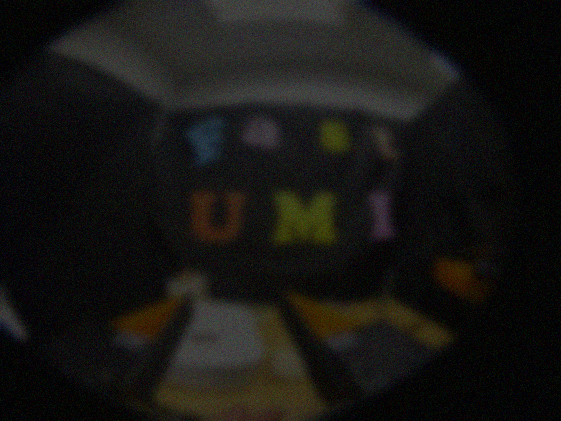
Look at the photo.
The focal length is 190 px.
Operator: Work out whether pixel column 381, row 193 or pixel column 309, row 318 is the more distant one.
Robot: pixel column 381, row 193
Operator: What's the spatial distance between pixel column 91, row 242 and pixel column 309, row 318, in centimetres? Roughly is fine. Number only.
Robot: 92
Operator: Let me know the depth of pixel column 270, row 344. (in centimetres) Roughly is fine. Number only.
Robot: 45
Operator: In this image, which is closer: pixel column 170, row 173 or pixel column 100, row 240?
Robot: pixel column 100, row 240
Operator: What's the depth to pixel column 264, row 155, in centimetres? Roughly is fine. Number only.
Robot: 97
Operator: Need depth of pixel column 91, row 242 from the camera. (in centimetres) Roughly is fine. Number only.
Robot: 49
